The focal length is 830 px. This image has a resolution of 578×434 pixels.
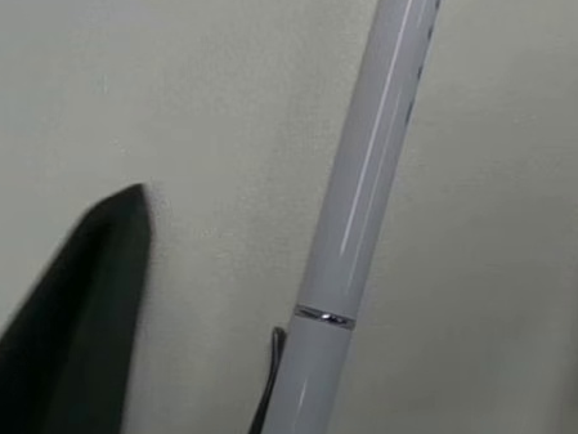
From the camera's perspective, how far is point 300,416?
12.3 centimetres

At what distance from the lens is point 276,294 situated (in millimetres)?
127

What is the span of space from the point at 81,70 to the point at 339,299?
53 millimetres

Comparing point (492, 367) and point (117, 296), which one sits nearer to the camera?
point (117, 296)

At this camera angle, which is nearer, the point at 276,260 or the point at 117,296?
the point at 117,296

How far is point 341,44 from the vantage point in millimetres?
131

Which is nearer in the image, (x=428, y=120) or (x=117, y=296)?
(x=117, y=296)

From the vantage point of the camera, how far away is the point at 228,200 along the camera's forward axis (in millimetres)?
129

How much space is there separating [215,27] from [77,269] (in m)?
0.048

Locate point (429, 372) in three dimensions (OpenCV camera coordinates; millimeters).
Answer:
(22, 24, 126)

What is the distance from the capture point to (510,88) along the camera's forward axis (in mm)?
130

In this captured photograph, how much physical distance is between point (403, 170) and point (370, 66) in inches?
0.67

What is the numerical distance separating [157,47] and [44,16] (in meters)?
0.018

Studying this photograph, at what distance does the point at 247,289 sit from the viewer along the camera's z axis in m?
0.127

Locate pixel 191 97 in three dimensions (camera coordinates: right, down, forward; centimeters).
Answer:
(-1.5, -1.8, 13.0)

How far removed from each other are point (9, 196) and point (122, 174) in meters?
0.018

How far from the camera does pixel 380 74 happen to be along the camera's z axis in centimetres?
12.9

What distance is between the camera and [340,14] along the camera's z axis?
0.132m

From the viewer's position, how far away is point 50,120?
0.130 meters

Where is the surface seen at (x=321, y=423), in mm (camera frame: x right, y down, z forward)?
(5, 31, 124)
